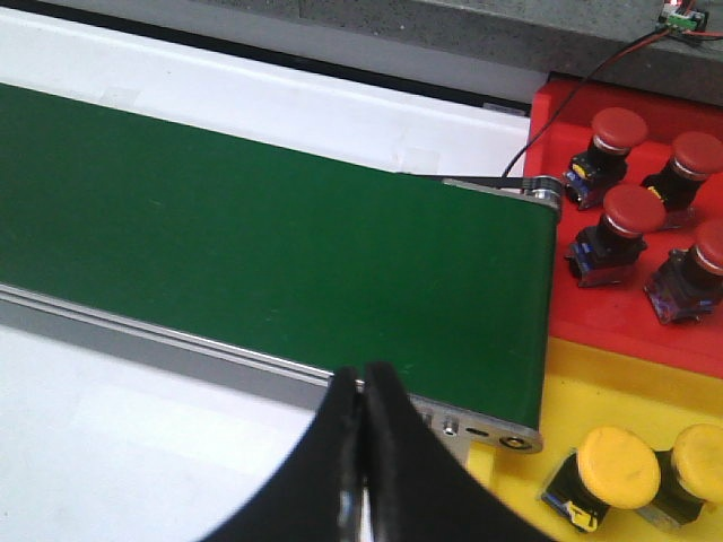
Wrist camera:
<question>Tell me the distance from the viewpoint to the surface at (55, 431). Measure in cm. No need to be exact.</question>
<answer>34 centimetres</answer>
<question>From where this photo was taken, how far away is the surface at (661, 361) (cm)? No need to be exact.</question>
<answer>34 centimetres</answer>
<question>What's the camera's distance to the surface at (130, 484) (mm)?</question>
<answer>326 millimetres</answer>
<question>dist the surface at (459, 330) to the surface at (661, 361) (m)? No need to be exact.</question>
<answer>0.14 metres</answer>
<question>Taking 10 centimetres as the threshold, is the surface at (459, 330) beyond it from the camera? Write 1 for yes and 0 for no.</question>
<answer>1</answer>
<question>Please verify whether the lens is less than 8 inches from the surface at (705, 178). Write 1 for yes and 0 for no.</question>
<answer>0</answer>
